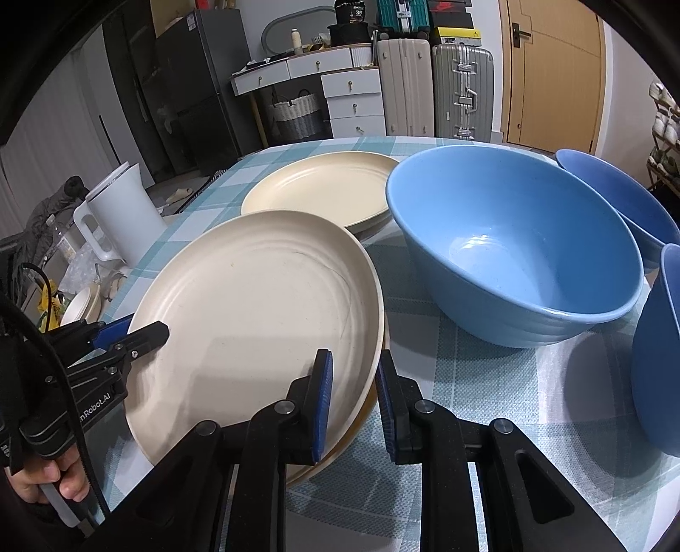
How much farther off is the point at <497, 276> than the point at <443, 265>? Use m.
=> 0.092
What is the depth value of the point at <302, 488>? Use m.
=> 0.126
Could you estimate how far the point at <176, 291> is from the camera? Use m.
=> 0.185
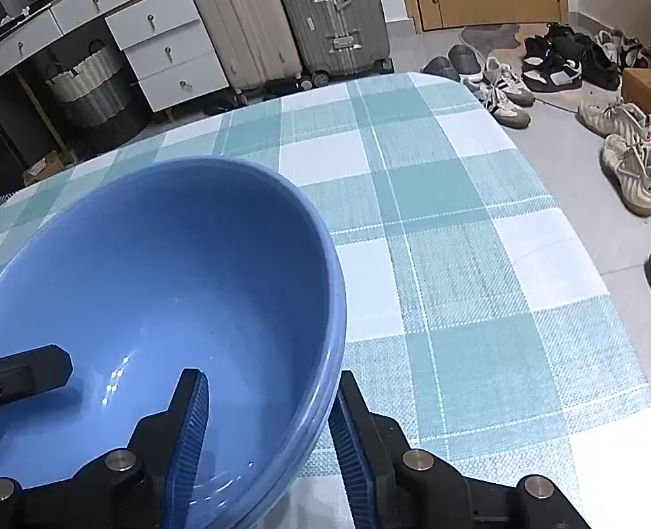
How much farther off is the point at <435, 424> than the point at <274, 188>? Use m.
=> 0.034
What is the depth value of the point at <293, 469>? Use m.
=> 0.098
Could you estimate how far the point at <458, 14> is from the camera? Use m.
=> 2.081
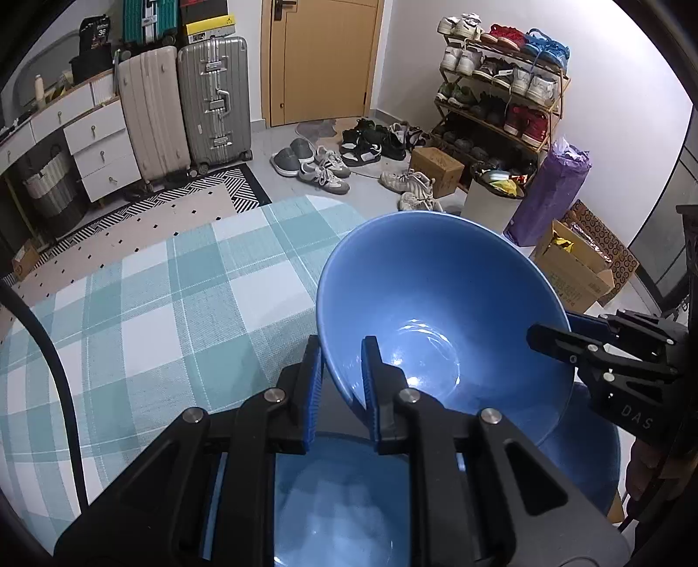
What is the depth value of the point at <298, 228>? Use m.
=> 0.430
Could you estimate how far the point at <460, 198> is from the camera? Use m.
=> 1.579
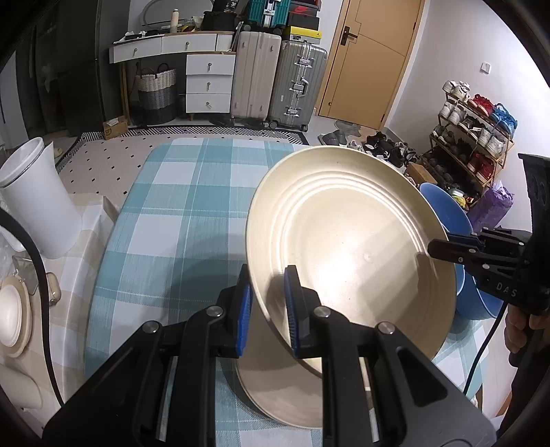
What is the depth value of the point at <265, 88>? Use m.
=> 1.605
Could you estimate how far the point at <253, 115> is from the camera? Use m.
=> 1.796
